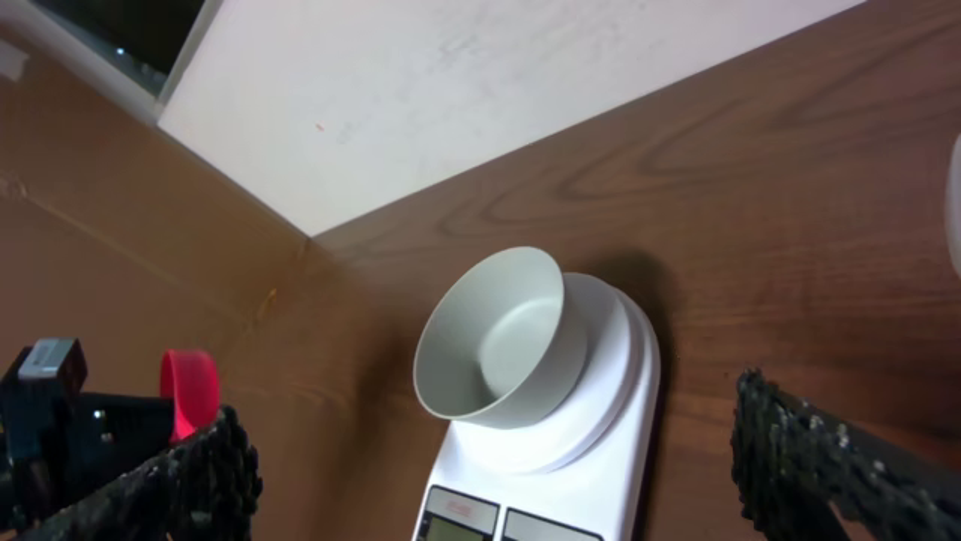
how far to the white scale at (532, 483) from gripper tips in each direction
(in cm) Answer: My fingers reach the white scale once I move 3.2 centimeters right, 16.2 centimeters down and 13.5 centimeters forward.
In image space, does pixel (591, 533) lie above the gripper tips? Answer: Nope.
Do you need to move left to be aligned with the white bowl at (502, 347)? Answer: Nope.
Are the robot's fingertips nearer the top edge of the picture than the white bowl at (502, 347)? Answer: Nope.
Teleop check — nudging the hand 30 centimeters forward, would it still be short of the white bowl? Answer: Nope.
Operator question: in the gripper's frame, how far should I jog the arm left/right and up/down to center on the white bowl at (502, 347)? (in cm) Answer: To line the gripper up with the white bowl at (502, 347) in its own frame, it should move 1.7 centimeters right and 12.4 centimeters down.
